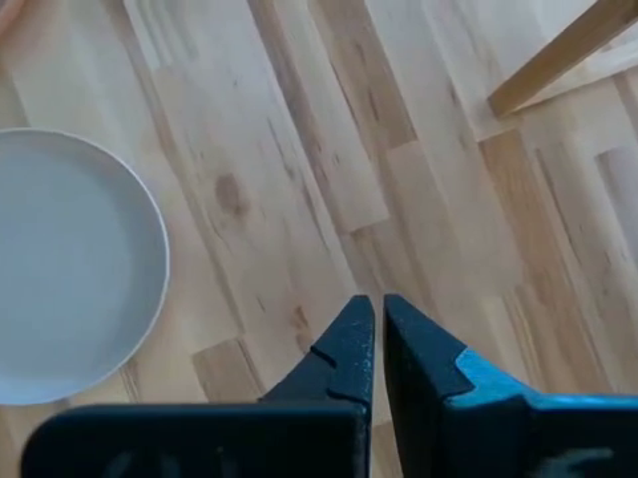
By my estimate, the beige plate seen at (x=24, y=266) is 0.31 meters from the camera.
From the lens, pixel (x=213, y=229) is about 0.33 meters away.
The distance between the camera and pixel (x=492, y=357) comes out to 0.33 meters.
